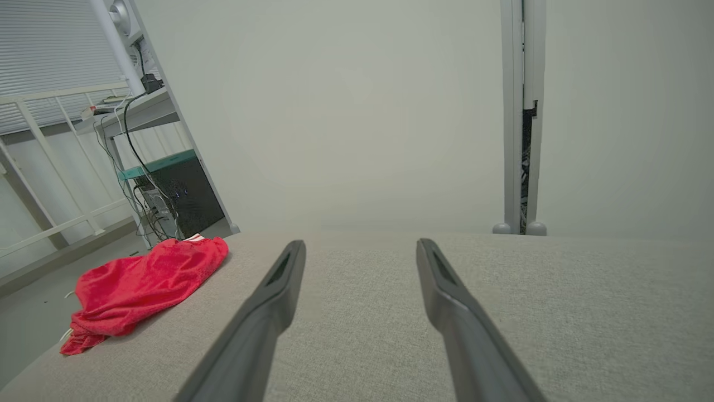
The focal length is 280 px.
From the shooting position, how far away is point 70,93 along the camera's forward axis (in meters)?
1.68

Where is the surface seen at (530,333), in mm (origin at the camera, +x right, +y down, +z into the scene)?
(141, 89, 218)

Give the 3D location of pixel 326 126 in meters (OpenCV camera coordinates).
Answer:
(-0.077, -0.250, 0.715)

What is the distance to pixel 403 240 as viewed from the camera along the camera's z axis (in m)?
0.42

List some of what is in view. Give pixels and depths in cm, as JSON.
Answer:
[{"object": "garment", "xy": [145, 279], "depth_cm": 40.6}]

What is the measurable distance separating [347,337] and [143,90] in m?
1.38

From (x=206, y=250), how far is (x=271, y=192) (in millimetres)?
476

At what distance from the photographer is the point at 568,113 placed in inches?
19.46

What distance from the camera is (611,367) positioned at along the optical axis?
0.585 feet

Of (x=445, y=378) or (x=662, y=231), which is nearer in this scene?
(x=445, y=378)

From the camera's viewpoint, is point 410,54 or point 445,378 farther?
point 410,54

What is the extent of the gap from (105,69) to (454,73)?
246.6 cm

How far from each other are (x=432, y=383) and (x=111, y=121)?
1606mm

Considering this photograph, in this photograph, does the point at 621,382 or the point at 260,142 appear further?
the point at 260,142

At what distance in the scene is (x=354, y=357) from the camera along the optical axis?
23.6 centimetres

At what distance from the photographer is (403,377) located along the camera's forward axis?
0.686 ft

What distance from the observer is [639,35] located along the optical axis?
1.320ft

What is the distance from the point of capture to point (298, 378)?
23.0cm
